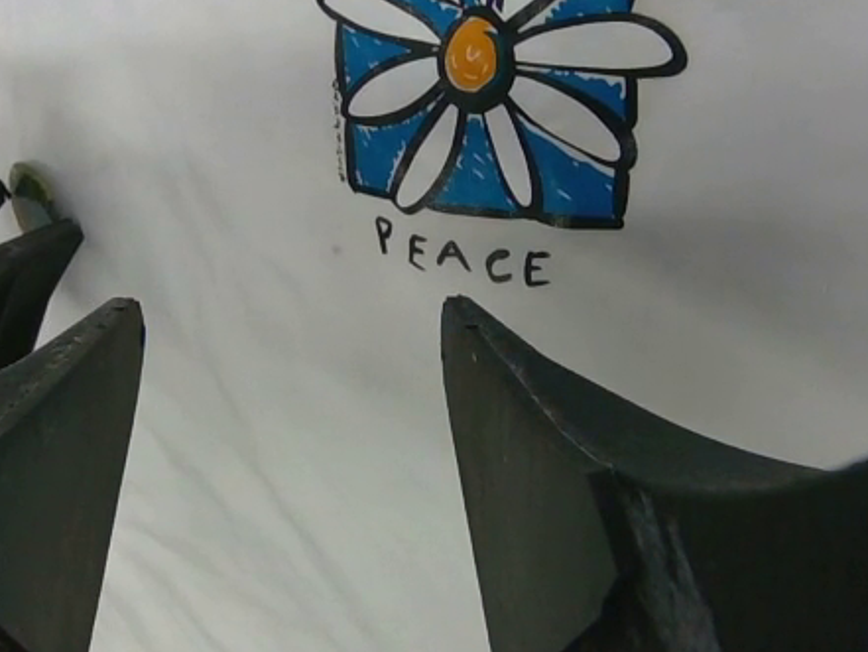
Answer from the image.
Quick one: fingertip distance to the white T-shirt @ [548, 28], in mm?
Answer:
77 millimetres.
